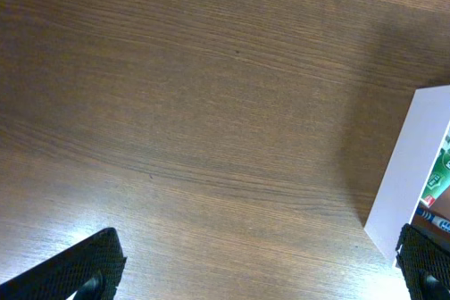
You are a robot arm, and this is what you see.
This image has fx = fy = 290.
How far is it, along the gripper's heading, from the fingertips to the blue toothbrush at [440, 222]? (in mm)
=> 212mm.
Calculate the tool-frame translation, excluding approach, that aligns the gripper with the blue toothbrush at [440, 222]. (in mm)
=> 223mm right, 183mm down.
